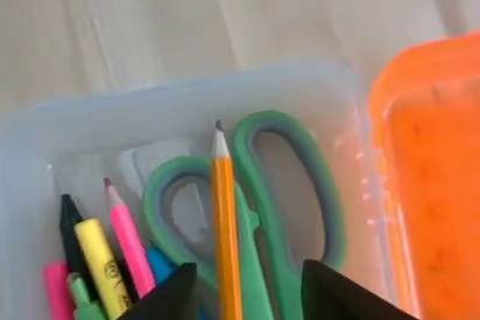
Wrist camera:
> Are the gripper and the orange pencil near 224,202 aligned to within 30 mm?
Yes
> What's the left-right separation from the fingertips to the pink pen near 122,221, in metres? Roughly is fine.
0.04 m to the left
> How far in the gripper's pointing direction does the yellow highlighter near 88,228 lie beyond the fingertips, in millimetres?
34 mm
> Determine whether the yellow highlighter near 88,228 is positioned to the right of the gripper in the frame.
No
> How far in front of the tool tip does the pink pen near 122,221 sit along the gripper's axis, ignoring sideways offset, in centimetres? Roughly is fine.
3 cm
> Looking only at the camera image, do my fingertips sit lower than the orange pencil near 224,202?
Yes
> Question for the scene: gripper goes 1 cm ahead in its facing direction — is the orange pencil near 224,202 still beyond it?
Yes
